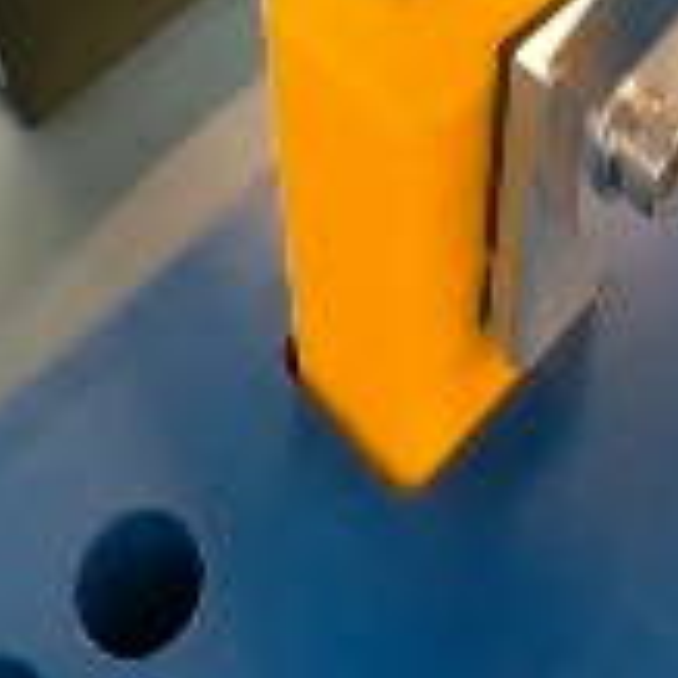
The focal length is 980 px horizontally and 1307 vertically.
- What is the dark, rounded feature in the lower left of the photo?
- A round hole
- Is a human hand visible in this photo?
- No, a human hand is not visible in this photo.
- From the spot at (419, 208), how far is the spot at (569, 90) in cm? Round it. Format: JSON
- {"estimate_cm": 2}
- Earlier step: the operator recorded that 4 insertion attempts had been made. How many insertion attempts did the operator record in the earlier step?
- The operator recorded 4 insertion attempts.
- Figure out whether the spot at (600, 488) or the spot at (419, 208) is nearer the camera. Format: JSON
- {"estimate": "spot at (419, 208)"}
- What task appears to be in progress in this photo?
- A part appears to be being placed into or removed from an opening in a panel.
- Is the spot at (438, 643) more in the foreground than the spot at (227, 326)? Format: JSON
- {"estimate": true}
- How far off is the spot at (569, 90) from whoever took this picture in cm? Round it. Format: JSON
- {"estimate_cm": 11}
